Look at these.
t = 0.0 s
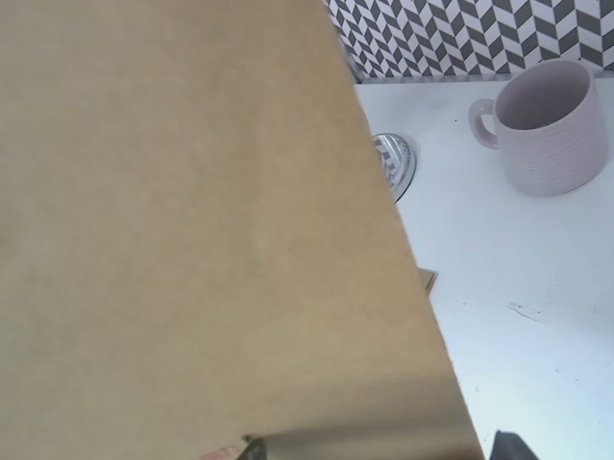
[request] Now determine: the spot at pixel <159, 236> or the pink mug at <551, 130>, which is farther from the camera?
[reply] pink mug at <551, 130>
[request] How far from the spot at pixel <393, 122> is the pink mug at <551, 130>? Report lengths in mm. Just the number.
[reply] 300
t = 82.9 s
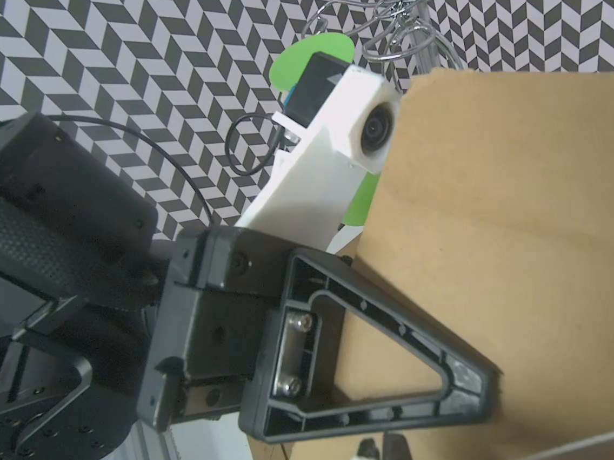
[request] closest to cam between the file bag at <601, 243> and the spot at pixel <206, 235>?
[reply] file bag at <601, 243>
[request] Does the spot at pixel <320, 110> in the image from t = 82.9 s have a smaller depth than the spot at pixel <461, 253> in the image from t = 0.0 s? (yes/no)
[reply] yes
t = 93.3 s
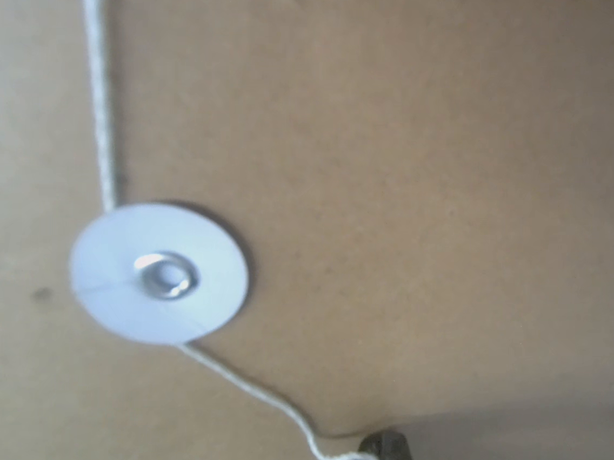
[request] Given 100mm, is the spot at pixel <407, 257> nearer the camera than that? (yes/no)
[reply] yes
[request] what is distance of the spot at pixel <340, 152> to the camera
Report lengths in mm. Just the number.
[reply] 61
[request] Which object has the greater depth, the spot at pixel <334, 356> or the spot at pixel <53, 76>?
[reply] spot at pixel <334, 356>
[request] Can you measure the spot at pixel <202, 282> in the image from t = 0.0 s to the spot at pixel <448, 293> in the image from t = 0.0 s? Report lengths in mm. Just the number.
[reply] 349
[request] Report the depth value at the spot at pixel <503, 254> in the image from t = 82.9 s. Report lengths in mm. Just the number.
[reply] 101
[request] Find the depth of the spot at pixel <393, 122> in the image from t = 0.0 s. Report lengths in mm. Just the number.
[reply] 582
